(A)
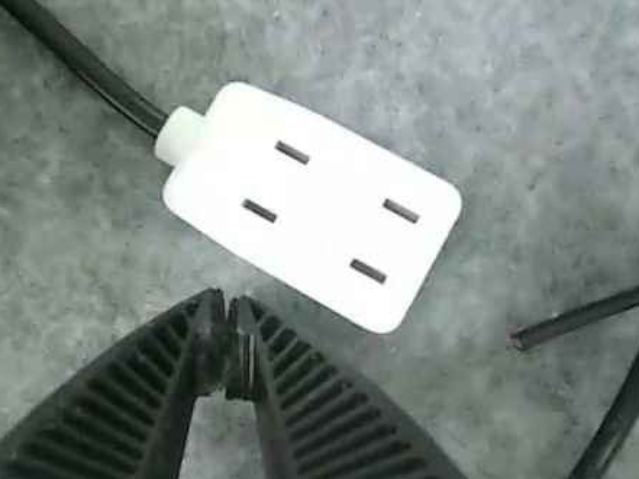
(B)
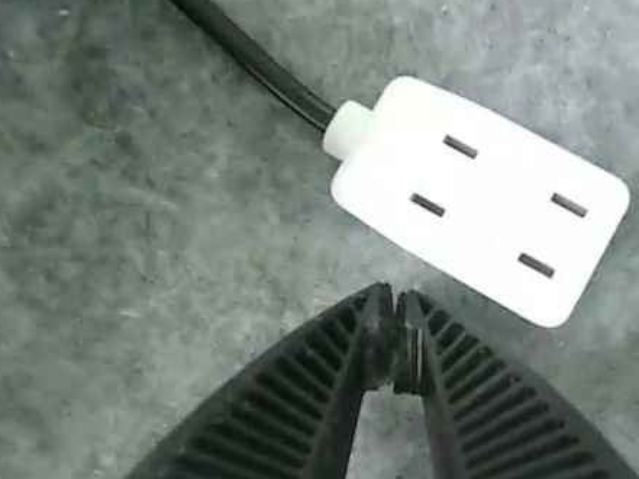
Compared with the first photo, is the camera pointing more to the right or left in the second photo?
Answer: Left.
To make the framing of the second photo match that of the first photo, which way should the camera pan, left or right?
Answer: Right.
